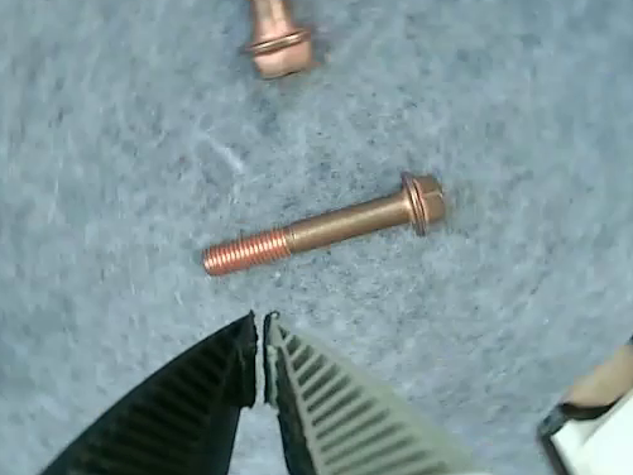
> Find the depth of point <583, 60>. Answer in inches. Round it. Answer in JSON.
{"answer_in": 7}
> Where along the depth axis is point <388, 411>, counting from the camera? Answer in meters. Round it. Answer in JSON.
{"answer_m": 0.10}
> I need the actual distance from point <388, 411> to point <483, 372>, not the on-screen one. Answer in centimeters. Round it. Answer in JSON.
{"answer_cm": 14}
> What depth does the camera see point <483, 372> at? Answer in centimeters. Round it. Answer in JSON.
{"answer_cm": 23}
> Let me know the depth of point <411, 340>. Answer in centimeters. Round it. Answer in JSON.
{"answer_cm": 21}
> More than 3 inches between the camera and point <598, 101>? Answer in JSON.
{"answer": true}
